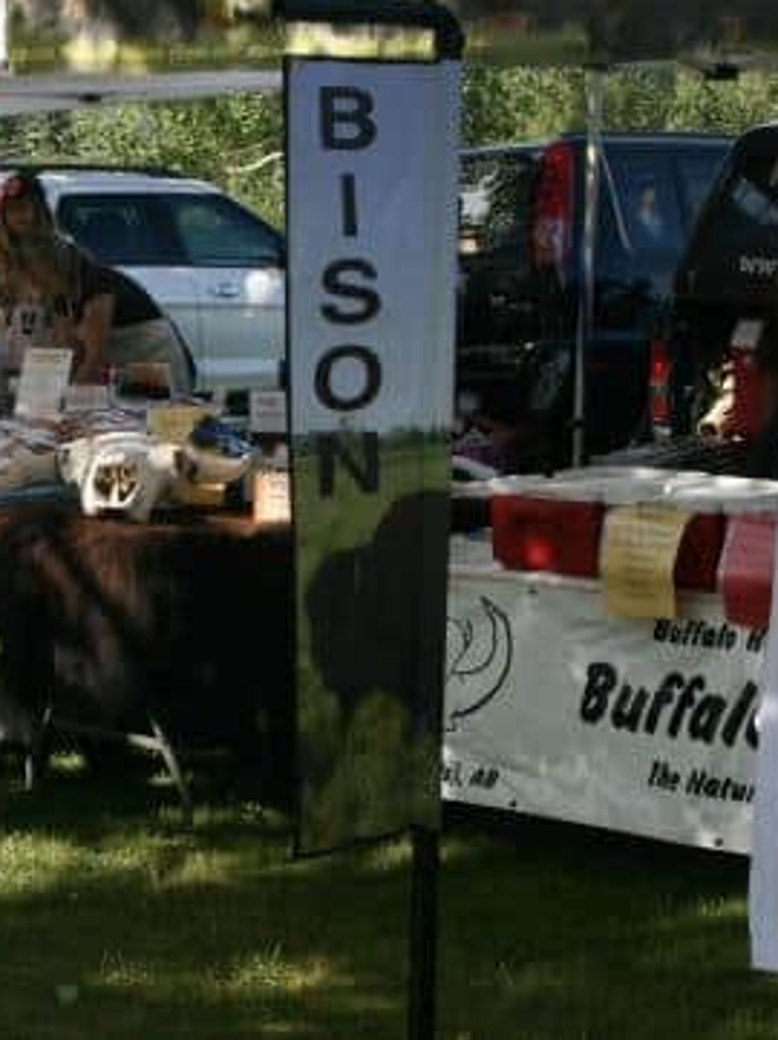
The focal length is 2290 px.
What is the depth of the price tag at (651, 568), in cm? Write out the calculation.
Edges: (645, 503), (645, 619)
True span ~ 27.9 cm
Apparent span = 619 - 503 = 116 px
Depth = focal length * true span / apparent span = 2290 * 27.9 / 116 = 550.8 cm
